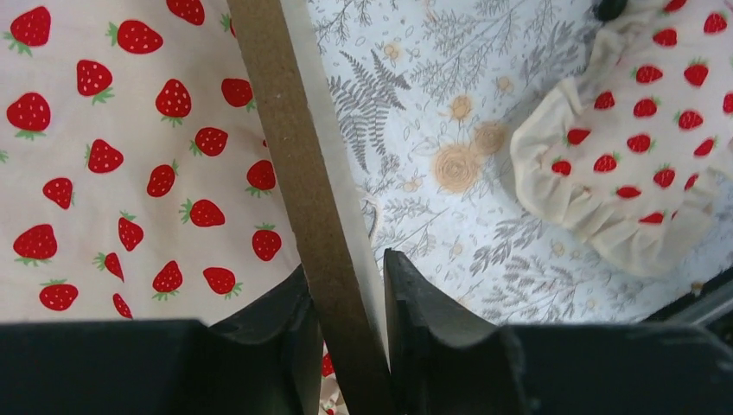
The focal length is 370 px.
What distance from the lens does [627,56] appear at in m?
0.299

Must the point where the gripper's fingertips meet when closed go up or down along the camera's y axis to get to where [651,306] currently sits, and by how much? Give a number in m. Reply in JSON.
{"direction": "down", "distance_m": 0.077}

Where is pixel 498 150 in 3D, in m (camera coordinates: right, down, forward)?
(0.122, -0.058, 0.348)

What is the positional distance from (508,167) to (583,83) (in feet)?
0.316

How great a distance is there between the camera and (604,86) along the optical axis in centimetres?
30.6

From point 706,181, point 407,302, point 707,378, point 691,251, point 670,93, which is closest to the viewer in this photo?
point 707,378

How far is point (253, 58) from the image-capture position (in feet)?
0.292

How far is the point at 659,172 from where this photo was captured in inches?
11.69

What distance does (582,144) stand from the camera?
30.7cm

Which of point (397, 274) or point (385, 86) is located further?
point (385, 86)

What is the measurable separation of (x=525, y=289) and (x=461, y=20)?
26.1cm

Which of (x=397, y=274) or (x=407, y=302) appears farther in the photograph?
(x=397, y=274)

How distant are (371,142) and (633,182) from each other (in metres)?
0.224

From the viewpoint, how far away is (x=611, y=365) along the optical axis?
0.101 feet

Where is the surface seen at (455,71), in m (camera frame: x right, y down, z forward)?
(0.080, -0.128, 0.338)

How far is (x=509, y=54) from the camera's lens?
0.337m

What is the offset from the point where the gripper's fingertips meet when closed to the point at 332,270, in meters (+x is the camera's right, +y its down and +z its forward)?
(-0.007, -0.004, -0.055)

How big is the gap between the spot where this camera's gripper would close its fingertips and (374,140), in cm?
21.2

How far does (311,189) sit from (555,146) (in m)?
0.291

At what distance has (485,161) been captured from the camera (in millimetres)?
349

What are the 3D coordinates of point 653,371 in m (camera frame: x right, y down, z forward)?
(0.024, 0.013, 0.031)

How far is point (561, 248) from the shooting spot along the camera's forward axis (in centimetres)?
36.2

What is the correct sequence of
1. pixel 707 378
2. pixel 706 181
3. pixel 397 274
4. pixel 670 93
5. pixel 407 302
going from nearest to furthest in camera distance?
pixel 707 378, pixel 407 302, pixel 397 274, pixel 670 93, pixel 706 181

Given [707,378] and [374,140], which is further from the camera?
[374,140]

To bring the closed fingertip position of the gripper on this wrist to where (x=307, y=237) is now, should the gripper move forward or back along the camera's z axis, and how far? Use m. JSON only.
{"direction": "back", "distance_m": 0.056}

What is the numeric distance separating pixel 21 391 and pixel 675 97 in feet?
1.258

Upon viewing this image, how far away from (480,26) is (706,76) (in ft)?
0.583
